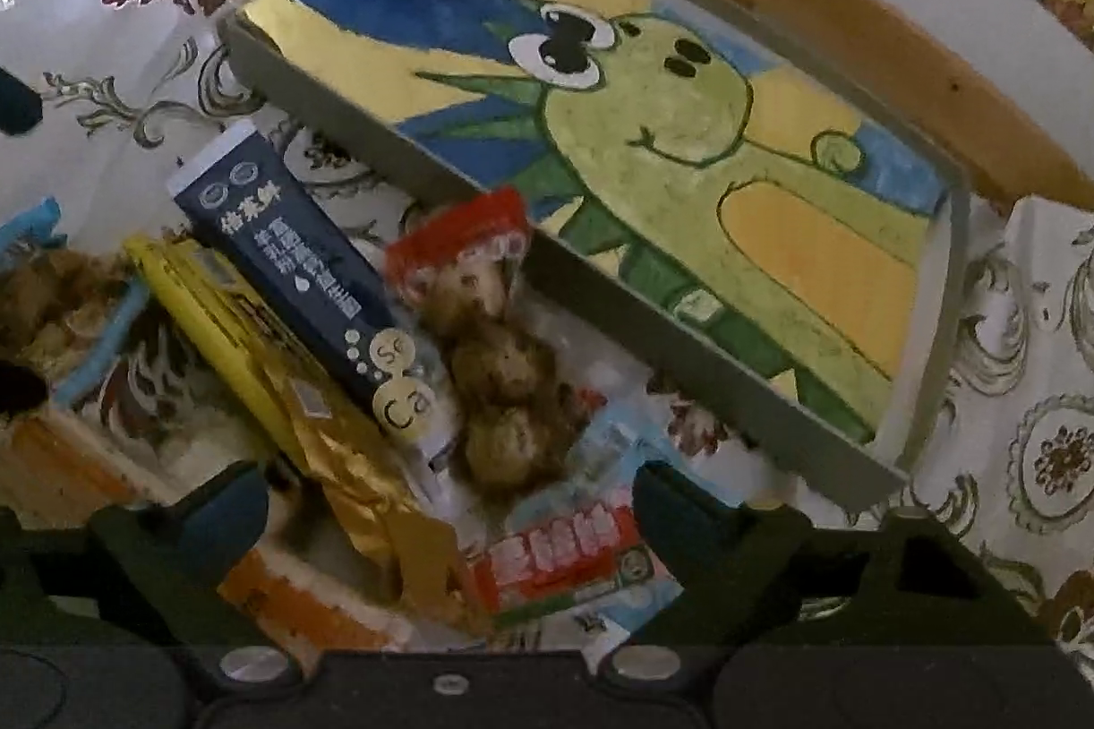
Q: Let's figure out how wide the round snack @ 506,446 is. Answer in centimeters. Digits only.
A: 2.8
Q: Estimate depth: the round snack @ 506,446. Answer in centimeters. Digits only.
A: 21.6
